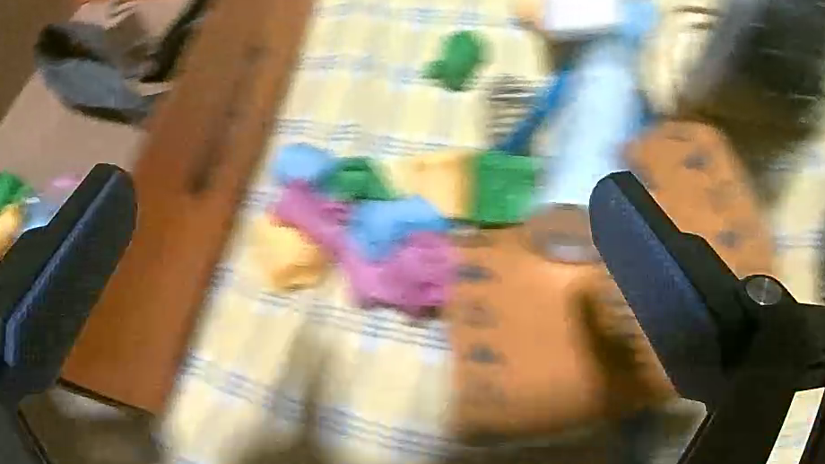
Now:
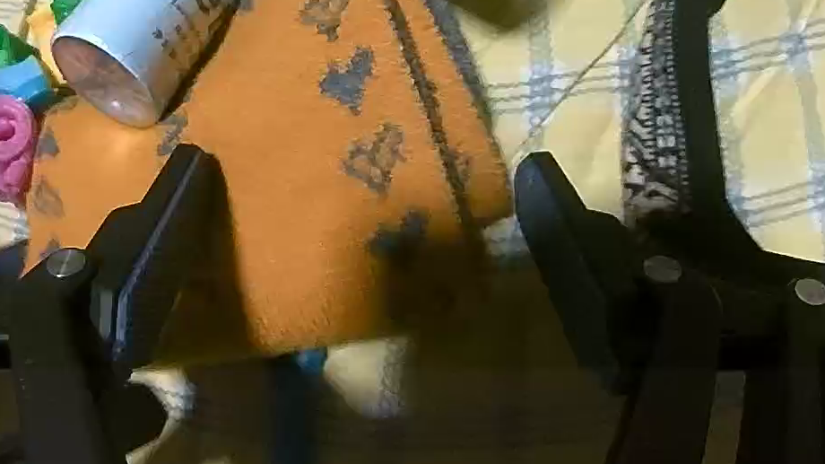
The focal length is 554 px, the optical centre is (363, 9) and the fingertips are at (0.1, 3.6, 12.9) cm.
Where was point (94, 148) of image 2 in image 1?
[537, 278]
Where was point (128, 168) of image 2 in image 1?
[569, 294]
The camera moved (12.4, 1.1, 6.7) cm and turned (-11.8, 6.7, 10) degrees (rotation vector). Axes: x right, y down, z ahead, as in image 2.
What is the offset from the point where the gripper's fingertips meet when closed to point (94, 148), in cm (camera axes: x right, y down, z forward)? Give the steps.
Match in image 1: (537, 278)
Lens distortion: too large to triangulate
Estimated depth ≈ 13.2 cm
Right of the camera ≈ -7.2 cm
Down from the camera ≈ 3.7 cm
Offset = (right, down, depth) − fingertips = (-7.2, 3.7, 13.2) − (0.1, 3.6, 12.9) = (-7.3, 0.1, 0.3) cm
Would closing now pinch that exact spot? no
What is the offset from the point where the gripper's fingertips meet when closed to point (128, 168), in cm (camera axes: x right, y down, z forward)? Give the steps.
Match in image 1: (569, 294)
Lens distortion: too large to triangulate
Estimated depth ≈ 12.4 cm
Right of the camera ≈ -5.8 cm
Down from the camera ≈ 3.9 cm
Offset = (right, down, depth) − fingertips = (-5.8, 3.9, 12.4) − (0.1, 3.6, 12.9) = (-5.9, 0.3, -0.5) cm
Would closing now pinch that exact spot? no
